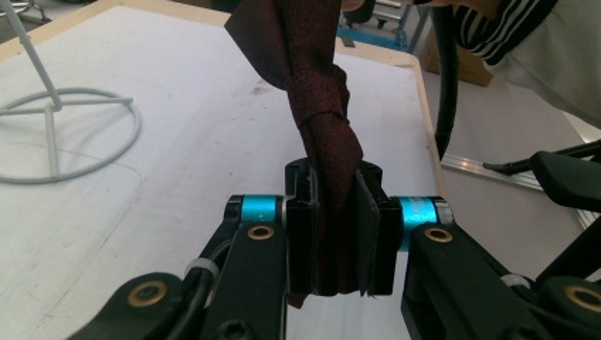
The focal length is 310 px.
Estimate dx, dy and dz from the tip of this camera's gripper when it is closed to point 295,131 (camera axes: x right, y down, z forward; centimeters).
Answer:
(-1.5, -5.1, 22.9)

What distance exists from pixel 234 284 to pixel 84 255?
0.711ft

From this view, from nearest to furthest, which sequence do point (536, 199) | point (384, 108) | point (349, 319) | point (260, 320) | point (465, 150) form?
point (260, 320)
point (349, 319)
point (384, 108)
point (536, 199)
point (465, 150)

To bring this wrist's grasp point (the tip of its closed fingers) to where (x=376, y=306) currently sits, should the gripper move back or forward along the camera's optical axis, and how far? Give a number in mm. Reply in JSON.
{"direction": "forward", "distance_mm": 105}

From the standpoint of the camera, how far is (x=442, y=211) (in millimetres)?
75

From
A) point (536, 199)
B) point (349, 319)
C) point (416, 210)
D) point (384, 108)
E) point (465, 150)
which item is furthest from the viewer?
point (465, 150)

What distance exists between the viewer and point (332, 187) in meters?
0.086

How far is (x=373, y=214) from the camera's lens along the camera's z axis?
0.240 ft

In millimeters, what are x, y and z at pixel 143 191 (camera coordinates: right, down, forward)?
(-132, 18, 258)

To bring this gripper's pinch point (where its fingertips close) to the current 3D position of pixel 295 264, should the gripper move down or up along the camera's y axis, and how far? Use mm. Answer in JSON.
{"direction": "down", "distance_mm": 18}

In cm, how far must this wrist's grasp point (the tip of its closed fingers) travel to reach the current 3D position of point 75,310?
18.7

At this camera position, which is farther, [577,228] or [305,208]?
[577,228]

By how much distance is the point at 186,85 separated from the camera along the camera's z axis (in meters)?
0.372

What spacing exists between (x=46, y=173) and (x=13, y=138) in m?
0.061

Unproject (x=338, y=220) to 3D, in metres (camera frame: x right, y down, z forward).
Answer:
(0.011, 0.014, 0.088)

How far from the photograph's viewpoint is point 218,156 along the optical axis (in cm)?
29.8

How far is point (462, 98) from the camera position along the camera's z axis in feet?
5.077

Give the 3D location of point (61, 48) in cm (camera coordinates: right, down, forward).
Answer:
(-30.5, -15.5, 39.0)

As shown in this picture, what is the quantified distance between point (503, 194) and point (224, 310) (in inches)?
50.86

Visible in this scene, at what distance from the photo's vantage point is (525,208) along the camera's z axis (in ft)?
3.504

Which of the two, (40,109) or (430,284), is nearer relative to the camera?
(430,284)

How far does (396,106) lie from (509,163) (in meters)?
1.001

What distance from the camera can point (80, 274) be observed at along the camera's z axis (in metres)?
0.206

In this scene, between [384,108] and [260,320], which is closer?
[260,320]

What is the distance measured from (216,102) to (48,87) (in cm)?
15.1

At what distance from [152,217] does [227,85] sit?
20.3cm

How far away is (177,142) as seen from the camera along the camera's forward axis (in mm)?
303
